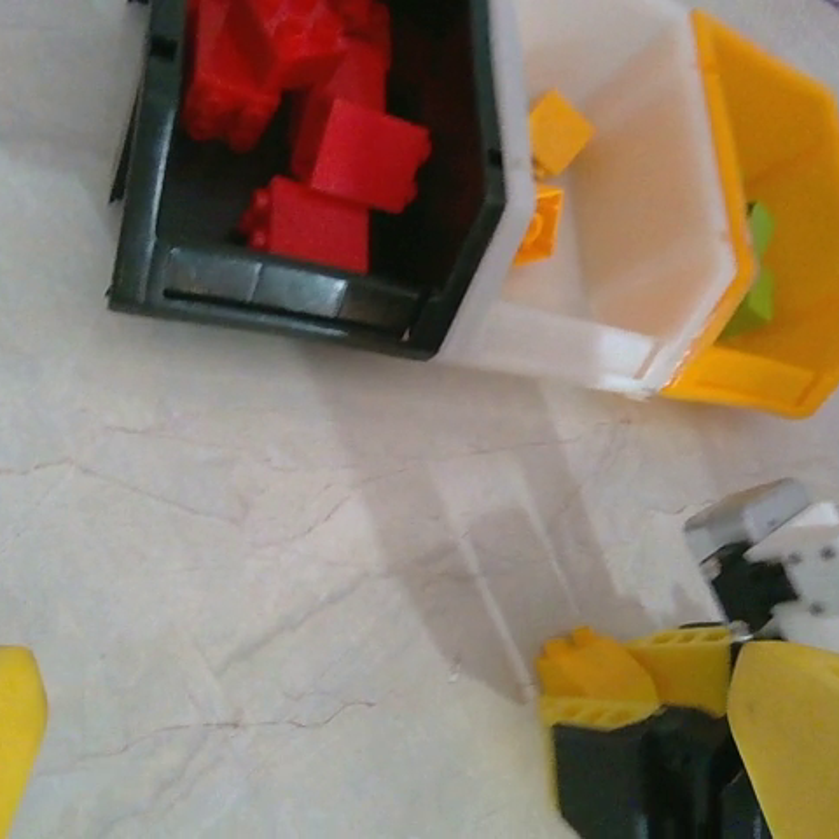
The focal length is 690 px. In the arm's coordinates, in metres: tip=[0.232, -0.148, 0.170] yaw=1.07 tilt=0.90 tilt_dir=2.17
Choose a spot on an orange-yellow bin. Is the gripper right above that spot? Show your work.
Orange-yellow bin: at (783, 156)
Spot straight below the gripper: (146, 663)
Error right in the picture ≈ 0.312 m
Error up in the picture ≈ 0.269 m
Picture right, in the arm's axes = (cos(yaw), sin(yaw)) = (cos(1.07), sin(1.07)) = (0.480, 0.877)
Picture up, in the arm's axes = (-sin(yaw), cos(yaw)) = (-0.877, 0.480)
Move = error right × picture right + error up × picture up = 0.312 × (0.480, 0.877) + 0.269 × (-0.877, 0.480) = (-0.086, 0.403) m
Goal = tip + move = (0.232, -0.148) + (-0.086, 0.403) = (0.146, 0.255) m
Length of the move = √((-0.086)² + 0.403²) = 0.412 m
Lined up (within 0.02 m)? 0.412 ≥ 0.02, so no
